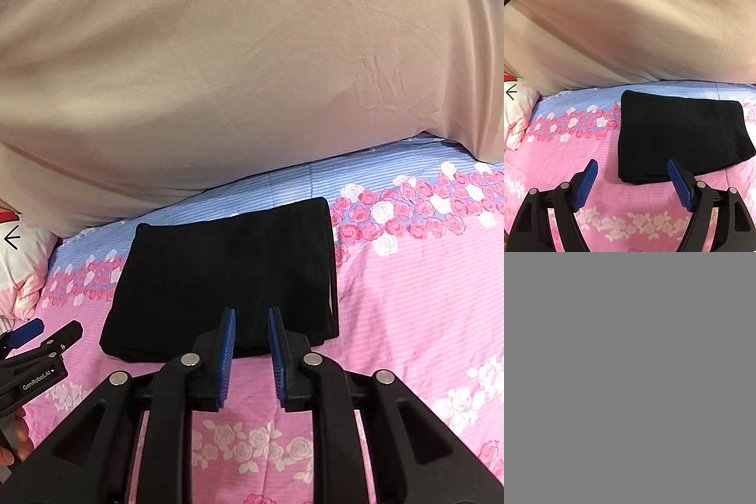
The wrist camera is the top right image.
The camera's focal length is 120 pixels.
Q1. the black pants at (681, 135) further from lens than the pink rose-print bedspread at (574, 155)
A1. no

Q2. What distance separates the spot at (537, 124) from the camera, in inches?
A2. It's roughly 14.9 in from the lens.

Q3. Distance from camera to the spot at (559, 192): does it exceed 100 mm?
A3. no

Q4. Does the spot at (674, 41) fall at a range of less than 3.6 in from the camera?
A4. no

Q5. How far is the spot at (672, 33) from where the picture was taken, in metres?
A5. That's 0.166 m.

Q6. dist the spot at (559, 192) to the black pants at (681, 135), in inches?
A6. I get 8.4 in.

